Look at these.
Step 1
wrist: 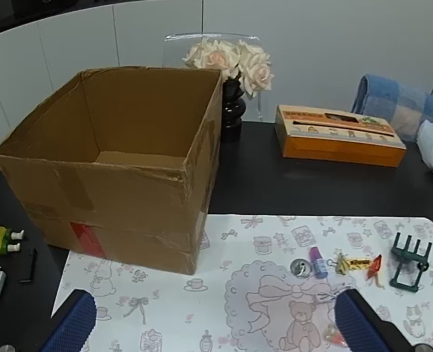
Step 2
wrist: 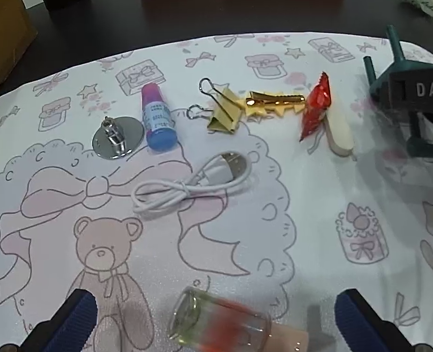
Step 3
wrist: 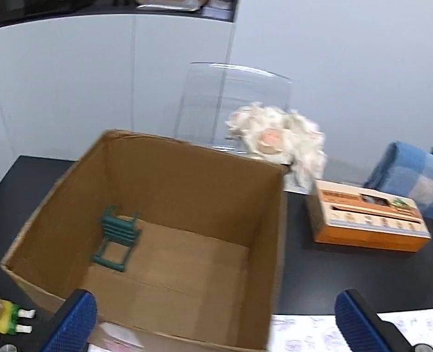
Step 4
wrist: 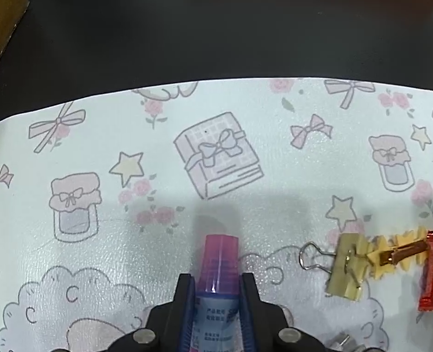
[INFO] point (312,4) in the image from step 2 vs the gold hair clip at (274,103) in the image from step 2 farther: point (312,4) in the image from step 2
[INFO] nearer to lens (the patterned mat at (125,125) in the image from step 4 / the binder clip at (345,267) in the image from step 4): binder clip
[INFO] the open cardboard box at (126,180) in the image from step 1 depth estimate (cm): 19.4
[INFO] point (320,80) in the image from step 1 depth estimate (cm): 117.6
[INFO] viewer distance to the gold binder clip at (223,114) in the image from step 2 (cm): 16.9
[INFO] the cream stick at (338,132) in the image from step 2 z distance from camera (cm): 15.6
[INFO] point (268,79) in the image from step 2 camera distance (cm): 18.8
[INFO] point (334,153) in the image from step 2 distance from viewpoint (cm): 15.5
